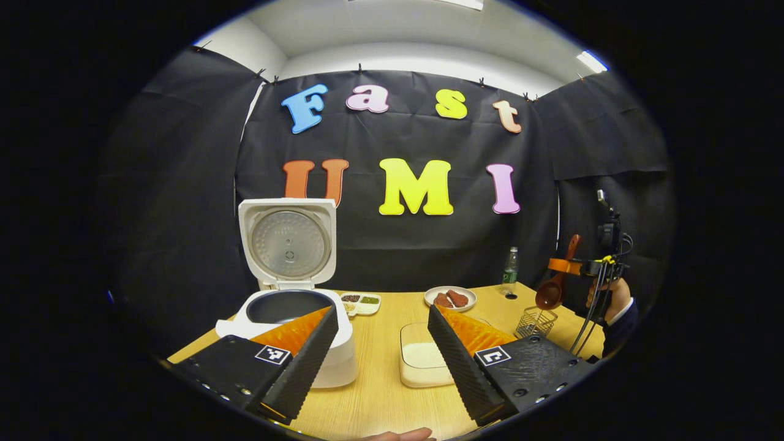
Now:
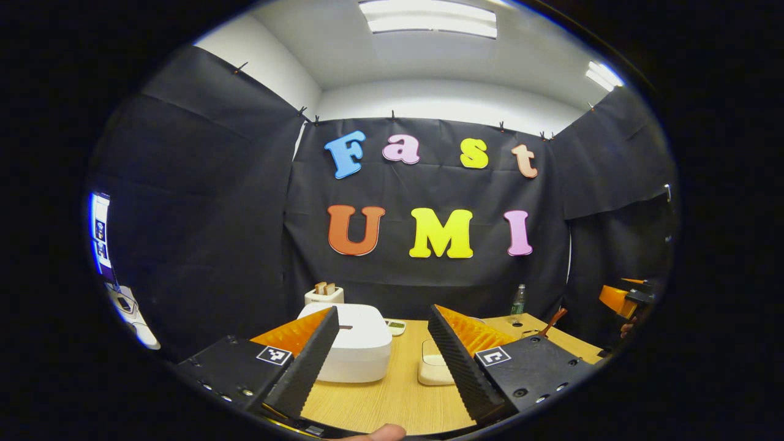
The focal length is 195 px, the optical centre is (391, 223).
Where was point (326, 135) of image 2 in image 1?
[285, 92]
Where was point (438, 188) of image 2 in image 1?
[410, 138]
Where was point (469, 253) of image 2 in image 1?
[449, 210]
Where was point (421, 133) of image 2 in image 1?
[391, 84]
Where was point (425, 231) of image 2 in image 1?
[396, 184]
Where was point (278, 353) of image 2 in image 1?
on the gripper
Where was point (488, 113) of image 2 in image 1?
[467, 71]
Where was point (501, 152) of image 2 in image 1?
[481, 105]
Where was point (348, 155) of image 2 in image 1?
[307, 109]
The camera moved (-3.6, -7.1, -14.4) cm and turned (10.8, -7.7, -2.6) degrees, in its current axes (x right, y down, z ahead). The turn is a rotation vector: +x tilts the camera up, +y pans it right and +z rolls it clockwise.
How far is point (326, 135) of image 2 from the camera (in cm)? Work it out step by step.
Same point in image 1: (285, 92)
Lens distortion: too large to triangulate
Depth ~ 117.0 cm
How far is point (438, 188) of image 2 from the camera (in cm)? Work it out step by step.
Same point in image 1: (410, 138)
Lens distortion: too large to triangulate
Depth ~ 103.6 cm
